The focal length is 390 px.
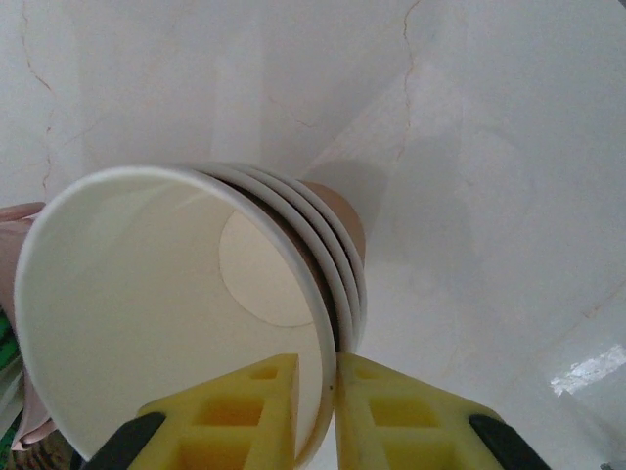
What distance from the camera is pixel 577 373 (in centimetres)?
19.0

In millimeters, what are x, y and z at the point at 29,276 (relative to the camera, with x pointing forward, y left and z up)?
(97, 72, -11)

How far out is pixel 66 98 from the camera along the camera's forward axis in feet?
0.797

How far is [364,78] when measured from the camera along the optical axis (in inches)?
7.56

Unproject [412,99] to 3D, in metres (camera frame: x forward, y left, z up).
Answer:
(0.188, -0.050, 0.066)

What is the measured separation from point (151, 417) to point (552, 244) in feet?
0.616

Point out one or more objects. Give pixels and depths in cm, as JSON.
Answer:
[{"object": "top paper cup", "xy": [186, 312], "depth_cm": 15.9}]

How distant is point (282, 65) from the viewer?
202 millimetres

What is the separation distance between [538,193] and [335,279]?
5.23 inches

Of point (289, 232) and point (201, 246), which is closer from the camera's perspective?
point (289, 232)

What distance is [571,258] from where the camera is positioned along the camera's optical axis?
0.596ft

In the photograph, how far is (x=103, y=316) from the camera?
0.126m

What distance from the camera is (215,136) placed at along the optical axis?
0.720 ft

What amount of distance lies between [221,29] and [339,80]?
7.2cm

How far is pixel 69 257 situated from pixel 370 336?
0.516 feet

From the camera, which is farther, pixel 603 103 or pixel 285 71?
pixel 285 71

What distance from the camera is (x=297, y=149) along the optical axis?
0.681 feet

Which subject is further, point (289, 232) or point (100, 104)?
point (100, 104)
